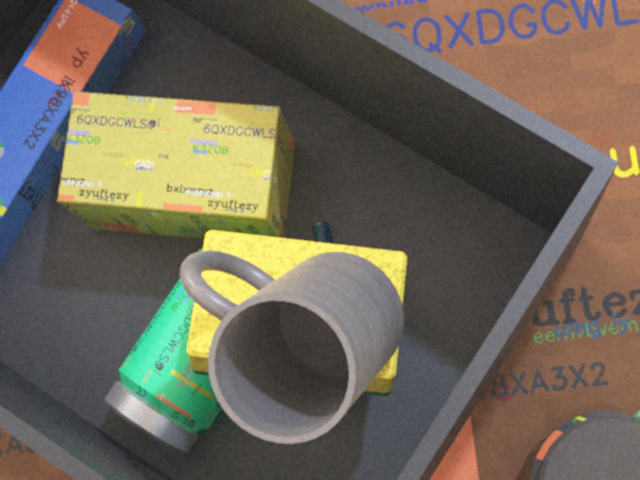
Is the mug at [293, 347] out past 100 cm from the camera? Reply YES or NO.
NO
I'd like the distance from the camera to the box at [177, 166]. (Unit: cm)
71.2 cm
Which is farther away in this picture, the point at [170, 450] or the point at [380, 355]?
The point at [170, 450]
